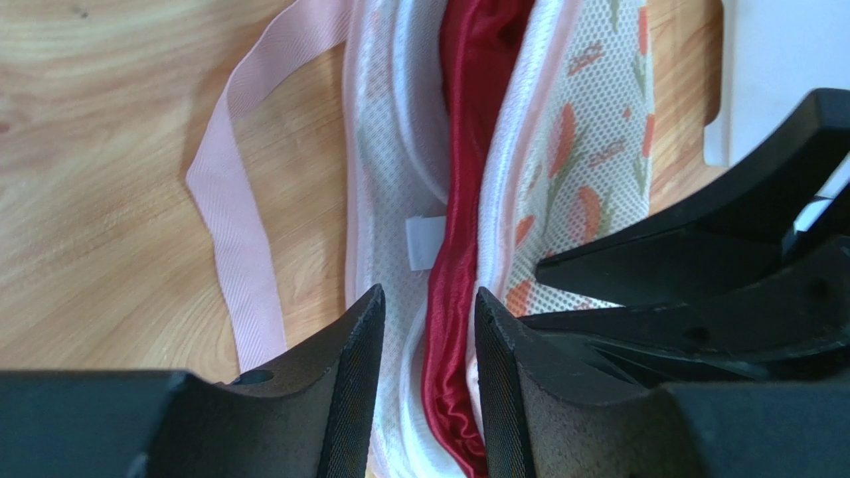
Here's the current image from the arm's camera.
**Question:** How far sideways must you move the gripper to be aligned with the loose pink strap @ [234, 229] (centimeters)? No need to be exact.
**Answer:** left: 7

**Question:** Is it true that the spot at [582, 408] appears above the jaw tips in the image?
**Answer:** no

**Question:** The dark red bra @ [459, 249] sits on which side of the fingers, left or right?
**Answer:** right

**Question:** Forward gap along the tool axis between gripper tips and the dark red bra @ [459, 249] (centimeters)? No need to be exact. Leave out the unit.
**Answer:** 3

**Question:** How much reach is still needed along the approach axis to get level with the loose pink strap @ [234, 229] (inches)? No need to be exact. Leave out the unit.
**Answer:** 1

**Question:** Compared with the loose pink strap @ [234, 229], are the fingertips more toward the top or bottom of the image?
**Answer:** bottom

